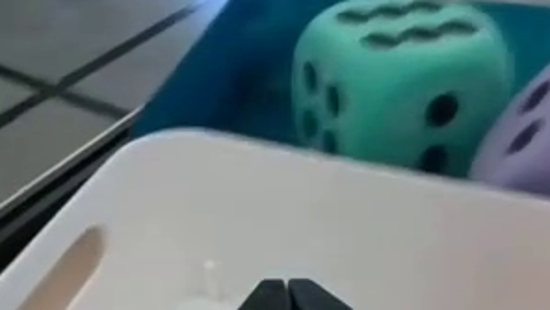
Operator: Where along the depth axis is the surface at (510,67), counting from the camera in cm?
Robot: 27.0
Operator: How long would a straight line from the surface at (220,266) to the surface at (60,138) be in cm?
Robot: 173.6
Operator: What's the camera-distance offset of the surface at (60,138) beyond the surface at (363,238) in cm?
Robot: 162.9
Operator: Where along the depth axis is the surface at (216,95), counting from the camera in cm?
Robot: 35.5
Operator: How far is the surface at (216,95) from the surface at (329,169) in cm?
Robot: 15.2
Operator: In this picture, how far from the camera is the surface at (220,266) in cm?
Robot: 24.7
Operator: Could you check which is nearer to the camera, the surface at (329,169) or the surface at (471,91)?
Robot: surface at (329,169)
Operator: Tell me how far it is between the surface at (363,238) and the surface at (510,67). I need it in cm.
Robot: 10.7
